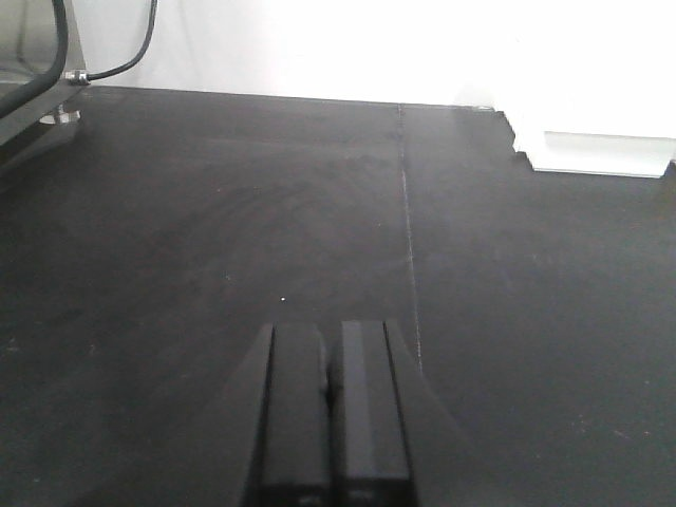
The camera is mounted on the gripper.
- How much farther away does the surface at (350, 136) sit than the surface at (304, 345)? I need it in centimeters.
- Just about 52.3 cm.
- Estimate depth: the surface at (446, 374). I need it in centimeters.
- The camera is 31.1 cm from the surface at (446, 374).
- How far is the surface at (465, 358) from me, looking through this camera? I need it in centimeters.
- Roughly 32.3 cm.
- Which is the closer of the two, the surface at (110, 468) or the surface at (242, 431)?
- Closer: the surface at (242, 431)
- Q: distance between the surface at (350, 136) and the surface at (110, 468)? I need it in centimeters.
- approx 45.4 cm
- The surface at (582, 398) is how far from the camera? I need it in centimeters.
- Maybe 29.9 cm.
- How far is it from the surface at (446, 374) over to the surface at (465, 358)? I need it in centimeters.
- About 1.9 cm.
- Please determine how far apart the surface at (304, 345) and the surface at (242, 431) are. I need it in centimeters.
- 2.6 cm
